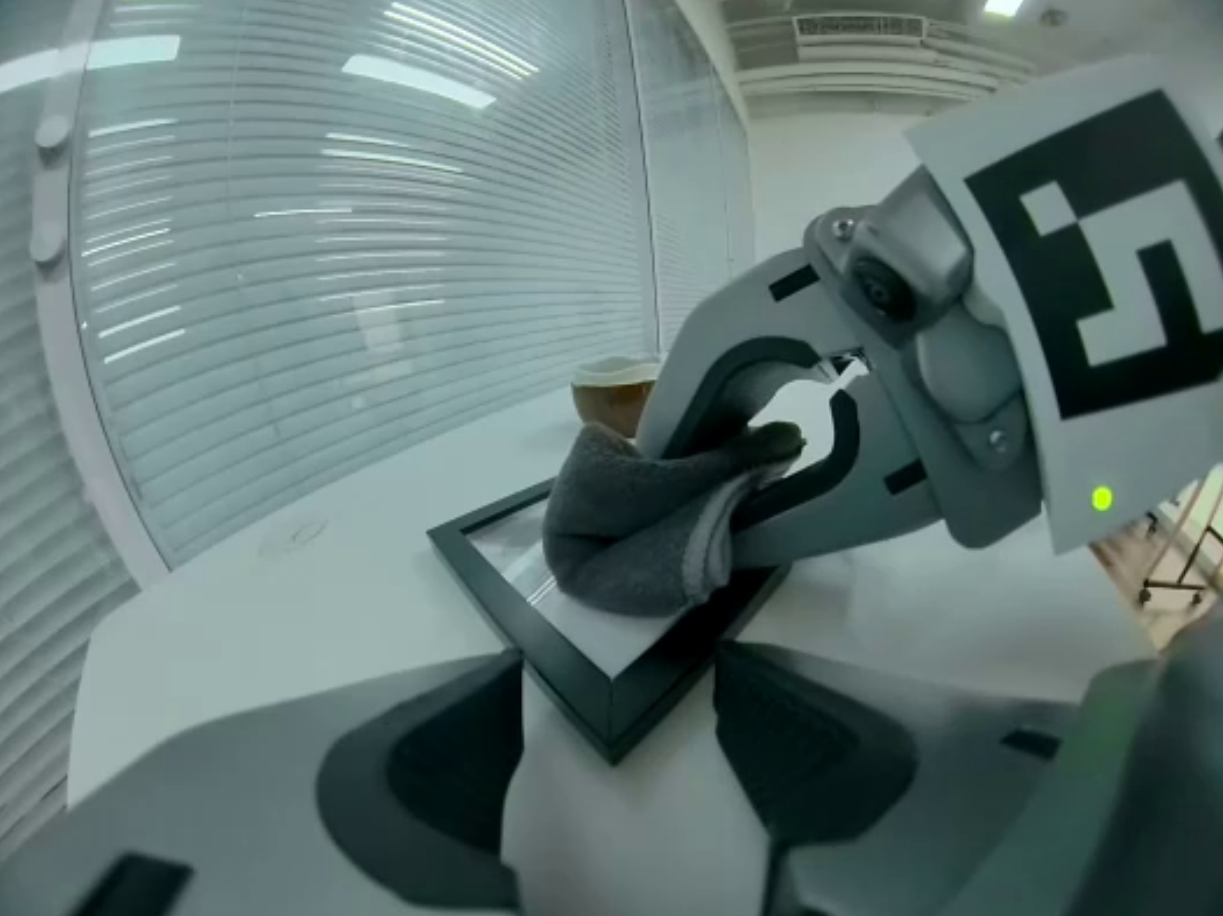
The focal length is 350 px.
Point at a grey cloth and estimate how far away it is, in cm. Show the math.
Position in the image: (637, 537)
Edges: (672, 459), (674, 610)
Apparent span = √((674 − 672)² + (610 − 459)²) = 151 px
Real span ≈ 5.1 cm
Distance from the camera = focal length × real span / apparent span = 350 × 5.1 / 151 = 11.8 cm
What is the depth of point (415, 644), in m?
0.134
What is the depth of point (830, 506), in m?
0.100
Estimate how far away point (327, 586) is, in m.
0.167
